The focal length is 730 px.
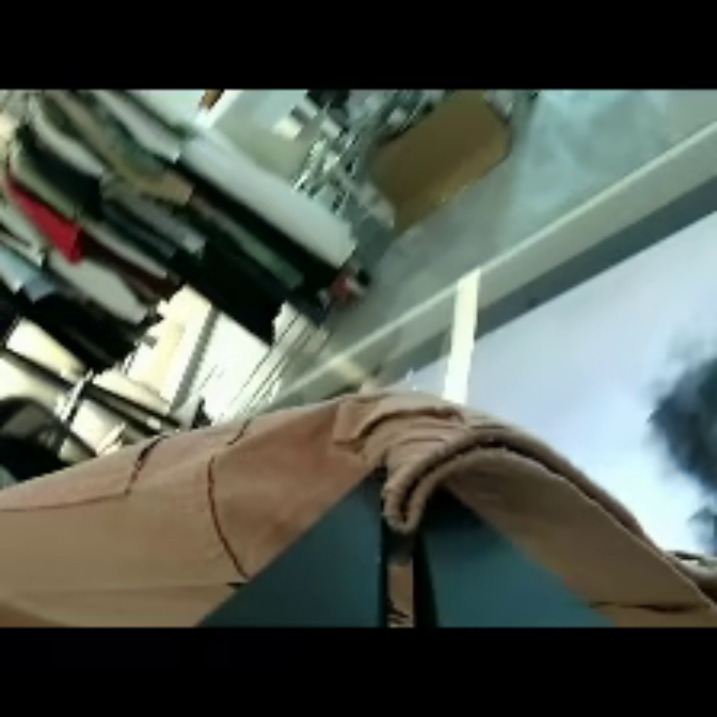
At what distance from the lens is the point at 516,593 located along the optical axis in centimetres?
10.7

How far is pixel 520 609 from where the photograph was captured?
10.2 cm

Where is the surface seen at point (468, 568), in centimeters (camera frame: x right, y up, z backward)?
(2.5, -2.7, -11.5)

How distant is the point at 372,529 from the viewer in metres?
0.131

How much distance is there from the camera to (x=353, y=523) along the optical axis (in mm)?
133

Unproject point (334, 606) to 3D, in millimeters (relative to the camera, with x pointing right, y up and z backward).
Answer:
(3, -29, -103)

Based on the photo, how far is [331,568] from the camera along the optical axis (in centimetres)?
11.5

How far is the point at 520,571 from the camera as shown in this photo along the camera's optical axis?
0.372 ft

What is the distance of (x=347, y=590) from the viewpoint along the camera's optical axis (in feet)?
0.355

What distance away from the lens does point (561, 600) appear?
0.105m

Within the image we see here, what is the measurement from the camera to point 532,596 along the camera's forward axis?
0.347 ft
